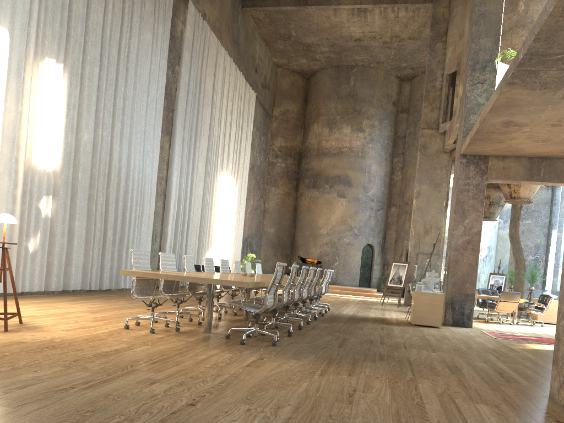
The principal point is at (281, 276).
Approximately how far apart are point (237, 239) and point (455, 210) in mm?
11789

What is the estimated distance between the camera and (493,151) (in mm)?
10382

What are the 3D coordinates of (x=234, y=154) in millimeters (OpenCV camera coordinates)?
(-1932, -4967, 19633)

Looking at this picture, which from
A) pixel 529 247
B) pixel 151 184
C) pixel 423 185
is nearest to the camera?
pixel 151 184

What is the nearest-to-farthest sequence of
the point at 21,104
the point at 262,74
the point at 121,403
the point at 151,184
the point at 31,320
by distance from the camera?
the point at 121,403 → the point at 31,320 → the point at 21,104 → the point at 151,184 → the point at 262,74

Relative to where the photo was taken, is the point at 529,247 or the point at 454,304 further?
the point at 529,247

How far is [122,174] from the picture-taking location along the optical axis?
38.2 feet

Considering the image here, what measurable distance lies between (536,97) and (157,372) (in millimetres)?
6809

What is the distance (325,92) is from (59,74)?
18219 millimetres

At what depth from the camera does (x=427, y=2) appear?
17.9 metres

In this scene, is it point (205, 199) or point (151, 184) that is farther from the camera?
point (205, 199)

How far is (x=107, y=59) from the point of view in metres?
10.6

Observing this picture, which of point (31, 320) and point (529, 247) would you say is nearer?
point (31, 320)

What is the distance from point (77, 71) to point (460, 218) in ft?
28.4

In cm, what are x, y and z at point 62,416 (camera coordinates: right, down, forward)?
(-125, 79, 275)

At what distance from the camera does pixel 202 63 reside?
15.8 m

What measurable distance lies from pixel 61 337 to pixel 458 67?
16410 mm

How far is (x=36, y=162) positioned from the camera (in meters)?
8.84

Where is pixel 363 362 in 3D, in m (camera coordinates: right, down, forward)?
(0.90, 0.94, 5.35)

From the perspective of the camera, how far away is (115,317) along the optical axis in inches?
283

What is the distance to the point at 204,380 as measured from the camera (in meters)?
3.87

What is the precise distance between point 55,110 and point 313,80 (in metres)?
19.4

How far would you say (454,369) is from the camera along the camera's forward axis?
538 cm
